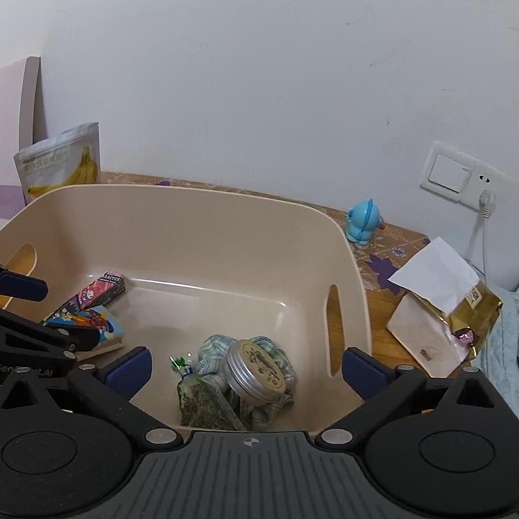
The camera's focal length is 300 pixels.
Q1. In the camera image, which one lacks the other on its left side: the banana-chip pouch or the wall switch?
A1. the banana-chip pouch

Q2. If the camera wanted to lean toward the blue toy, which way would it lean, right or left?
A2. right

Q3. If the image were cropped to keep only x < width / 2, would the wall switch be cut out?
A3. yes

Q4. Which way should the wrist shift in the image, right or left, to go from hovering above the blue toy to hovering above the banana-chip pouch?
A4. left

